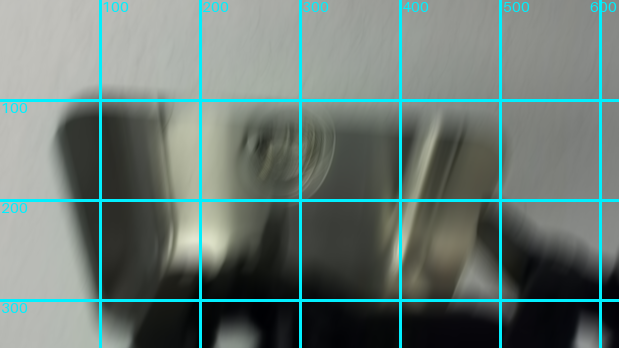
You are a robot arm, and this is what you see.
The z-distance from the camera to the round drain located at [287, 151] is 48.6cm.
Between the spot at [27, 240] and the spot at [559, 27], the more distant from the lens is the spot at [27, 240].
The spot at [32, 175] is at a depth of 28.7cm.
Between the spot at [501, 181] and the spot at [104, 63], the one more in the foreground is the spot at [104, 63].
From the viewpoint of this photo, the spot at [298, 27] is 25.0cm away.
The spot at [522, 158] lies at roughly 31.6cm from the camera.
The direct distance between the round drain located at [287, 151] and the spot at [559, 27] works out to 31.9cm.
